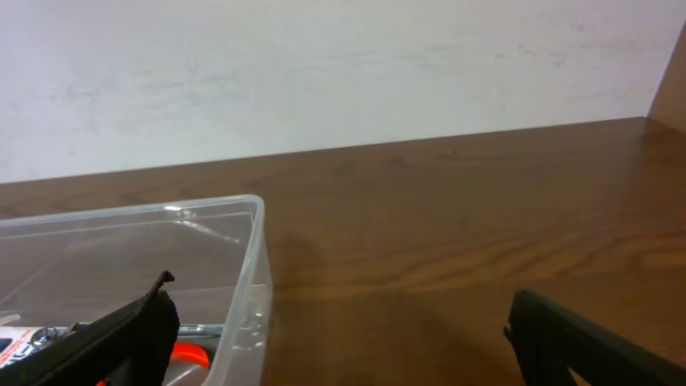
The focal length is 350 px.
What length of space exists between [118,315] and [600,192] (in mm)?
512

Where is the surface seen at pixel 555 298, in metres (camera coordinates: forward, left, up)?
(0.298, -0.186, -0.092)

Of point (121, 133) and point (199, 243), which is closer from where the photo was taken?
point (199, 243)

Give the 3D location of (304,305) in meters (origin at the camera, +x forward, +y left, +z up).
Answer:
(0.320, 0.032, -0.104)

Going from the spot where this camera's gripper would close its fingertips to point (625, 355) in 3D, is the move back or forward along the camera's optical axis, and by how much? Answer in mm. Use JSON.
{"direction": "back", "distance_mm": 33}

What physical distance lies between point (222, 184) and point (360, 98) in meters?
0.26

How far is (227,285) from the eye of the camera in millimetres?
347

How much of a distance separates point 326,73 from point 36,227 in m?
0.41

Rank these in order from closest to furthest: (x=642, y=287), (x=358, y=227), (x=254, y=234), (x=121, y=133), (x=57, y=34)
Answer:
(x=254, y=234) → (x=642, y=287) → (x=358, y=227) → (x=57, y=34) → (x=121, y=133)

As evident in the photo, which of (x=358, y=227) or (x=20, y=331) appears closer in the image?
(x=20, y=331)

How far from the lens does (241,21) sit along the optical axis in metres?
0.50

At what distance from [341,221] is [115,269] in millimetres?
242

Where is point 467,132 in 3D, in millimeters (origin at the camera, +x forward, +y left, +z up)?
(613, -226, 104)

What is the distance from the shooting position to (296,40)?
1.708 ft

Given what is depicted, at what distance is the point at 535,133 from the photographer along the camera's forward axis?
1.939ft

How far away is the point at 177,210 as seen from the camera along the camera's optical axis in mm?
299

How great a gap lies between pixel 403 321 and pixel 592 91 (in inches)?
21.56

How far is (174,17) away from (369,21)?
0.28m

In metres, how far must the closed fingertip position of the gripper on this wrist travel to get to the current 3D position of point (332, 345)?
0.21

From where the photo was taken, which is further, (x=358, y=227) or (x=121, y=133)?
(x=121, y=133)

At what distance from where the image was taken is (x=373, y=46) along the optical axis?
1.739 ft

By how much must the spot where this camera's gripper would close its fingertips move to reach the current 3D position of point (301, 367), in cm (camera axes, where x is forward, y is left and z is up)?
(17.2, 2.9, -10.1)

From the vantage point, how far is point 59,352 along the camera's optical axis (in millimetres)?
63

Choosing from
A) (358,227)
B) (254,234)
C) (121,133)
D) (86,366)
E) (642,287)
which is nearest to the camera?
(86,366)

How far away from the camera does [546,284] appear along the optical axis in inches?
12.27

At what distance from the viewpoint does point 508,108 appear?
0.59 metres

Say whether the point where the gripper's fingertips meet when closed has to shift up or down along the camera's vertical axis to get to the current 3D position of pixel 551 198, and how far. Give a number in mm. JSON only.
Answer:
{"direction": "up", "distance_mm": 26}
